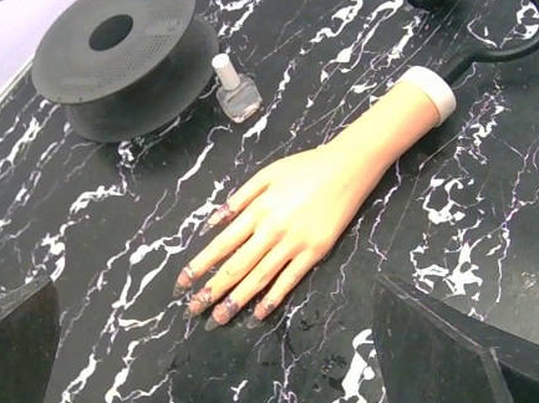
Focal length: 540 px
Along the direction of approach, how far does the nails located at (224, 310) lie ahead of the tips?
129 millimetres
